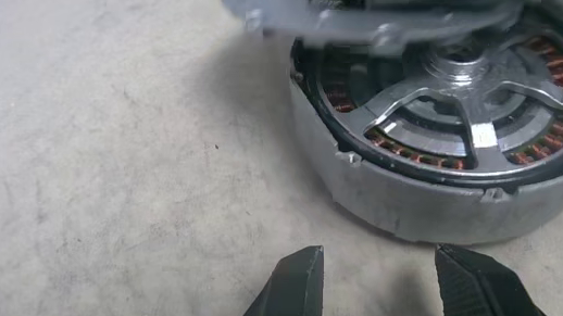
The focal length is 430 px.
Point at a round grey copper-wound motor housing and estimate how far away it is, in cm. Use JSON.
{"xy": [396, 169], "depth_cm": 9.7}
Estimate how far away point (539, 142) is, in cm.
10.1
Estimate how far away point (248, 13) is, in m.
0.10
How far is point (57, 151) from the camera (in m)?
0.14
